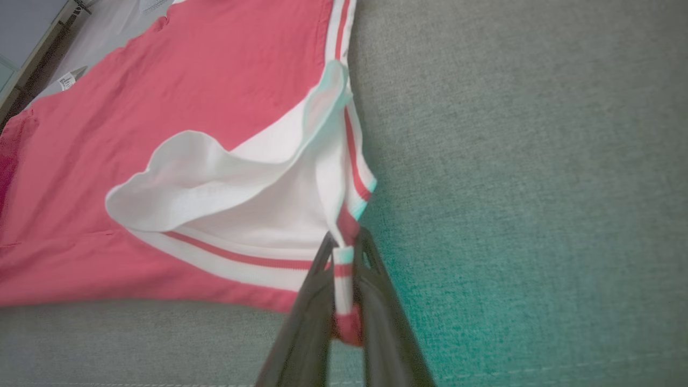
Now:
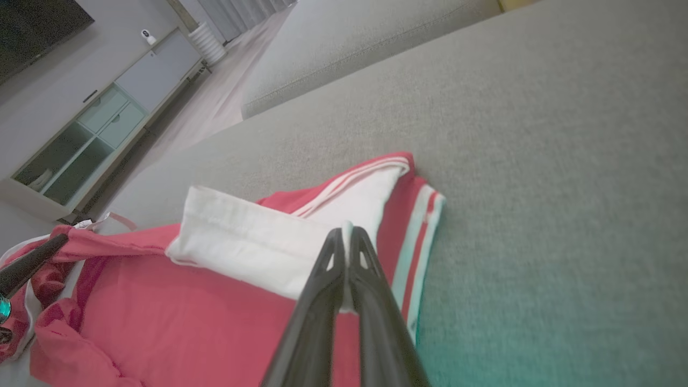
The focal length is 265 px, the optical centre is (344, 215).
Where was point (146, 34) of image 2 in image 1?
out of view
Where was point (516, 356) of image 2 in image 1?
[417, 53]
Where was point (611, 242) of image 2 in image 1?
out of view
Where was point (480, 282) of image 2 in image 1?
[389, 23]
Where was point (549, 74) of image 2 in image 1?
out of view
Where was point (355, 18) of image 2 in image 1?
out of view
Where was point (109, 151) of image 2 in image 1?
out of view
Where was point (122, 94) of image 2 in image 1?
out of view
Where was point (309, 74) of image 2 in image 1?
out of view
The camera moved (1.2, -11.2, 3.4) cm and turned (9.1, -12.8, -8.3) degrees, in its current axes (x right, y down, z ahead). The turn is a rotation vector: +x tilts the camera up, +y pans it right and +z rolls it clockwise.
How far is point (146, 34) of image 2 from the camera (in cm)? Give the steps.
Match in image 1: out of view, so can't triangulate
Estimated depth ≈ 249.7 cm
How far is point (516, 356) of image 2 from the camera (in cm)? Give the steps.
Match in image 1: (417, 53)
Lens distortion: small
Corrected for the turn = (417, 53) rotated by (-9.1, 12.8, 8.3) degrees = (498, 110)
Shift in y = 110 - 356 = -246 px
Pixels from centre = 110 - 215 = -105 px
Depth = (focal length × move down - pixels from centre × move ahead) / shift = (265 × (-11.2) - (-105) × 3.4) / (-246) = (-2968 - (-357)) / (-246) = -2611 / (-246) = 10.6 cm
